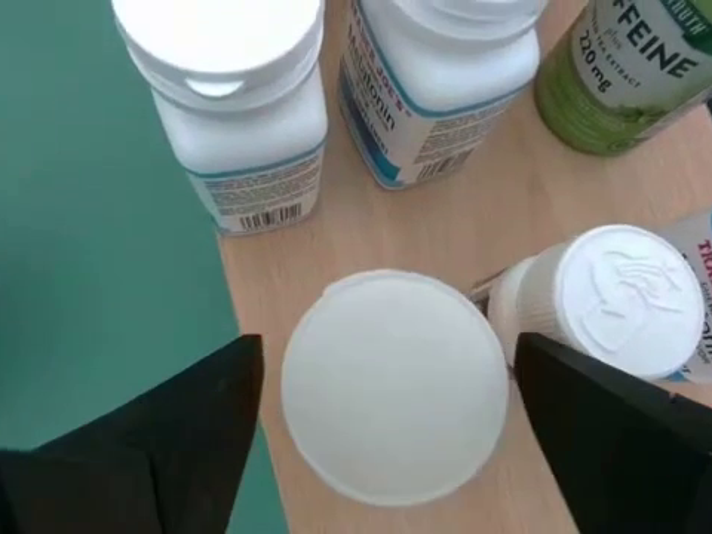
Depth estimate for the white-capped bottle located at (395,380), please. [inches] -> approximately 3.6 inches
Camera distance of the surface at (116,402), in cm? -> approximately 27.9 centimetres
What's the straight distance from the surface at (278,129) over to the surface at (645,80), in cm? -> approximately 11.0 centimetres
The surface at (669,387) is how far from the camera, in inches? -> approximately 6.6 inches
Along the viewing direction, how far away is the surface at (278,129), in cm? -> approximately 10.3 centimetres
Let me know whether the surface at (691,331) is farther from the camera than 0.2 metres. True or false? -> false
